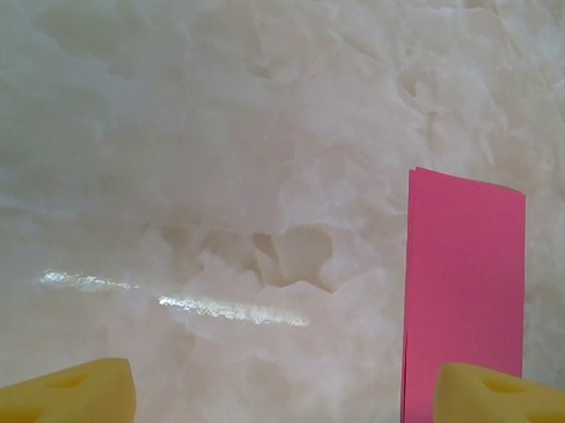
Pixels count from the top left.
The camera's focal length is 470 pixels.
State the distance between the gripper fingertips and the paper at pixel (x=467, y=224).
Answer:
Roughly 19 cm.
